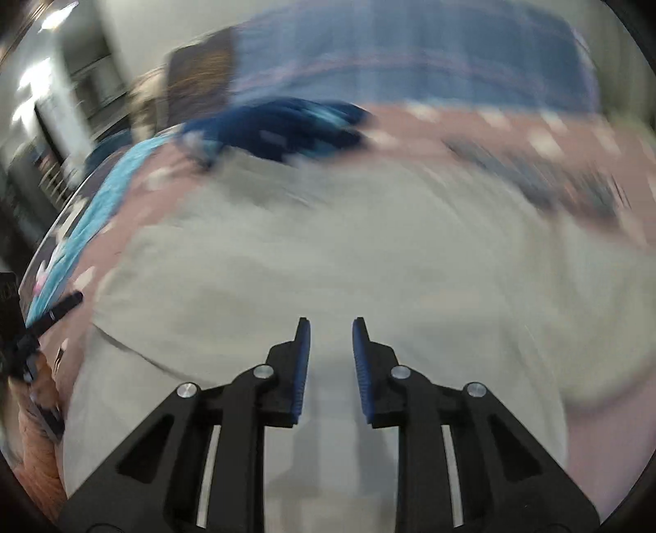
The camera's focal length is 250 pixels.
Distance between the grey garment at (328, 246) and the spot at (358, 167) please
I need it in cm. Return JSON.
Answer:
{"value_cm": 12}
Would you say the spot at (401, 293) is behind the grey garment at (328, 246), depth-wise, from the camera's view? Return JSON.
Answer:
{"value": false}
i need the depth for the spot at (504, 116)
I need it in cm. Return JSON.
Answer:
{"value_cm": 46}
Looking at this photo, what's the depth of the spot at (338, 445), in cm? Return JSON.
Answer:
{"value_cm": 11}
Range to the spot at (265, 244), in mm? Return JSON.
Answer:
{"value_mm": 222}
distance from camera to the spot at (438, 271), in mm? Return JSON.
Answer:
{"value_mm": 170}
